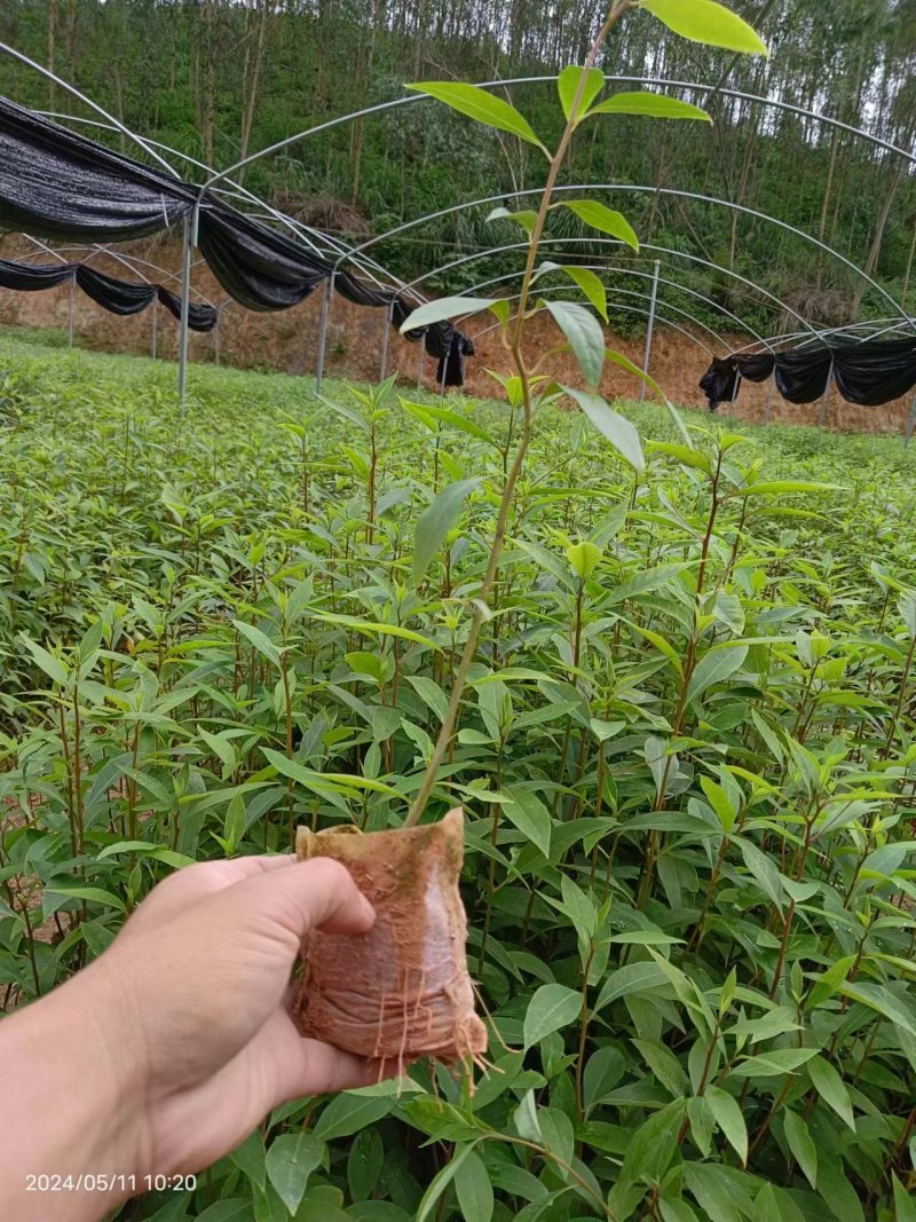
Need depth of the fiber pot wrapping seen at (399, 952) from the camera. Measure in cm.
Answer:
42.5 cm
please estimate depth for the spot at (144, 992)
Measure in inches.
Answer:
16.3 in
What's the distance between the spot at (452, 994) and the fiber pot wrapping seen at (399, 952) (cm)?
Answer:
2.8 cm
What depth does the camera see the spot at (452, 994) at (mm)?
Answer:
423 mm
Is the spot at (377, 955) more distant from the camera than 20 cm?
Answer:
Yes
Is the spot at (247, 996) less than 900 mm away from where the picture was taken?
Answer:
Yes
